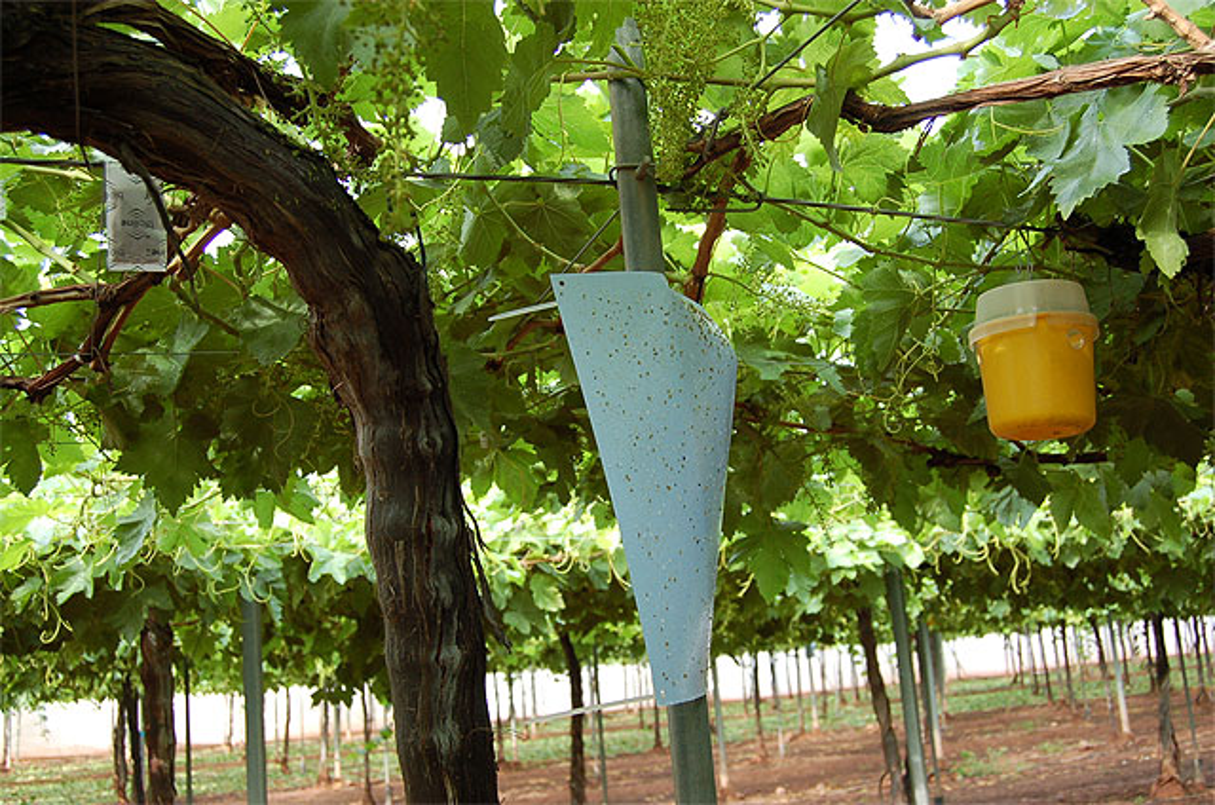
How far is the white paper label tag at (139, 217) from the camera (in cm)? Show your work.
Opposite edges: (116, 161), (120, 272)
Real span ≈ 16.7 cm
Span in pixels = √((120 − 116)² + (272 − 161)²) = 111 px
Focal length ≈ 1220 px
Depth = focal length × real span ÷ span in pixels = 1220 × 16.7 ÷ 111 = 183.5 cm
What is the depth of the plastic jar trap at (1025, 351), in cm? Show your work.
Opposite edges: (1033, 279), (1033, 442)
Real span ≈ 28.5 cm
Span in pixels = 442 − 279 = 163 px
Depth = focal length × real span ÷ span in pixels = 1220 × 28.5 ÷ 163 = 213.3 cm
